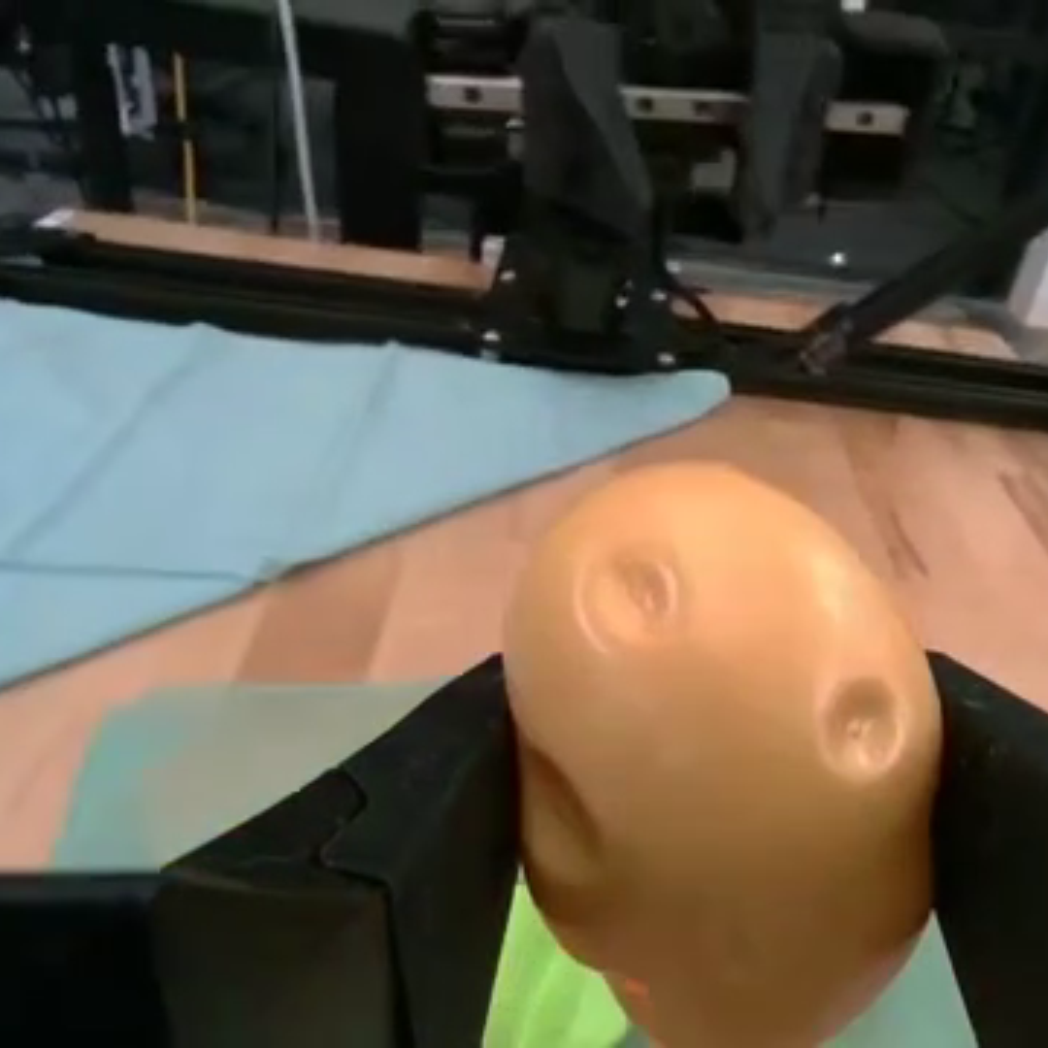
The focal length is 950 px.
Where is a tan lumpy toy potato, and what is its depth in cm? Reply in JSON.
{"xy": [714, 653], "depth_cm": 7.6}
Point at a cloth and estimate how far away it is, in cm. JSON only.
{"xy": [97, 467], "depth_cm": 43.2}
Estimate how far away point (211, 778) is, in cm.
25.4
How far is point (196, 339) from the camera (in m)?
0.55
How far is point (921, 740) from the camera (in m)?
0.08
